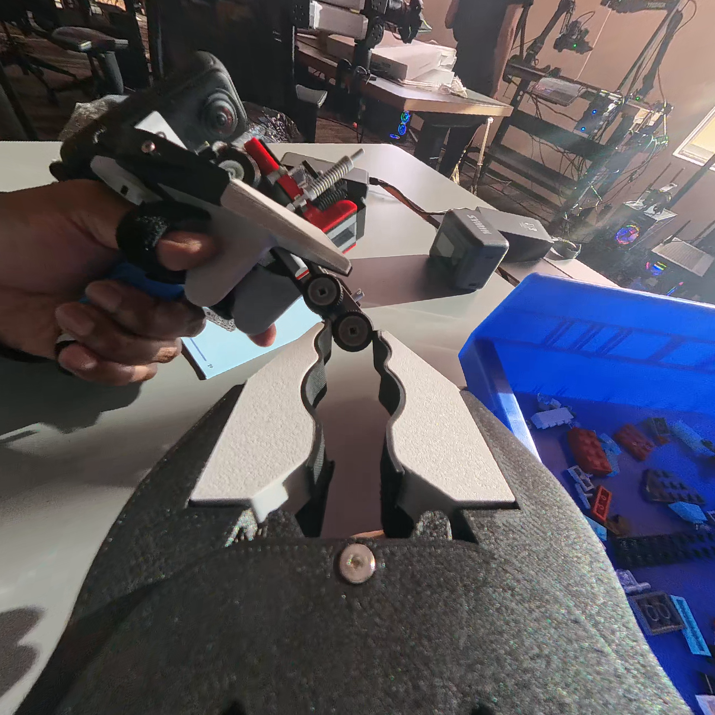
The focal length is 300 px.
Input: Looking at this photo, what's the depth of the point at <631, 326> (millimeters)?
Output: About 210 mm
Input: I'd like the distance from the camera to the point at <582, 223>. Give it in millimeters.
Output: About 2452 mm
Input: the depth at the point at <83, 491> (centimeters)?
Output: About 15.4 cm
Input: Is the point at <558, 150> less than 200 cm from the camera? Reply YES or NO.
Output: NO
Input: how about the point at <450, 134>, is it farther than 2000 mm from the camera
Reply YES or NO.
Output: NO
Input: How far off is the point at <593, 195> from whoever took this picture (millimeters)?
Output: About 2280 mm
